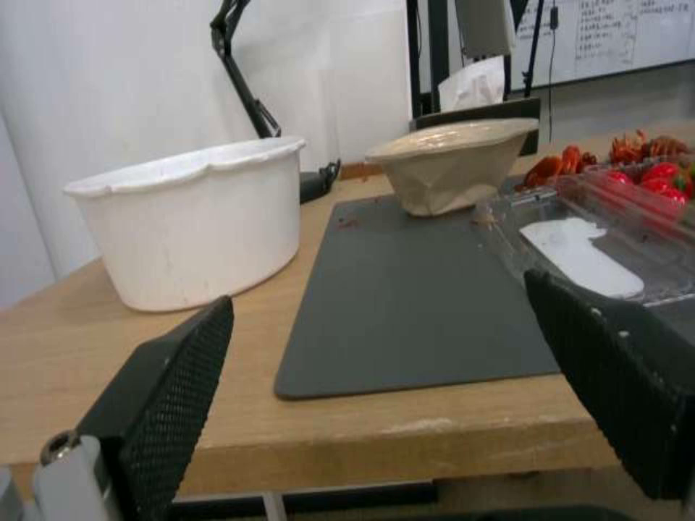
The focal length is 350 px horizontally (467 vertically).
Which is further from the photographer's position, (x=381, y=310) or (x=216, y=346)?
(x=381, y=310)

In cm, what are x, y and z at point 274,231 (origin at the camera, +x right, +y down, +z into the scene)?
(-6.9, -2.3, 33.7)

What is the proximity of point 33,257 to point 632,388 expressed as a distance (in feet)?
3.53

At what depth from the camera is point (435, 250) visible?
0.33 m

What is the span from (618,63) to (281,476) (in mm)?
3031

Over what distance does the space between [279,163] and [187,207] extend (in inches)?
3.27

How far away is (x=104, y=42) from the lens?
2.451ft

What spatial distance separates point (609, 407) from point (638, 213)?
255 millimetres

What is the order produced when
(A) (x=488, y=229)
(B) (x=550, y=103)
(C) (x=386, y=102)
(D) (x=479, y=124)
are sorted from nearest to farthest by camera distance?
(A) (x=488, y=229) → (D) (x=479, y=124) → (C) (x=386, y=102) → (B) (x=550, y=103)

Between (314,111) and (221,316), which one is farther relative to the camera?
(314,111)

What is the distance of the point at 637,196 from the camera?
0.28 m

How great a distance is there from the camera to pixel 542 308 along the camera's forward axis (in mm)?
108

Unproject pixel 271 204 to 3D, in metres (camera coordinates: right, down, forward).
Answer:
(-0.069, -0.041, 0.325)

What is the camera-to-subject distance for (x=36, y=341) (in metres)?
0.32

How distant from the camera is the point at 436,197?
1.330 feet

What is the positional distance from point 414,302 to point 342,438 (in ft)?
0.37

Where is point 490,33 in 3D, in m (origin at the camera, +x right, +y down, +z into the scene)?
(0.522, -0.626, 1.268)

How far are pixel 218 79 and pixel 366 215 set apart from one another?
47.9 centimetres

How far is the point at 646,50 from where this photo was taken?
2.31m

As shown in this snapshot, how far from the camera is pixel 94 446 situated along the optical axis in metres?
0.07

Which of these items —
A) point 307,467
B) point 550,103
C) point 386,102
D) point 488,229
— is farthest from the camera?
point 550,103

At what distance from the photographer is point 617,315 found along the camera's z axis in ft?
0.28

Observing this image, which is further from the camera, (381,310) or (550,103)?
(550,103)
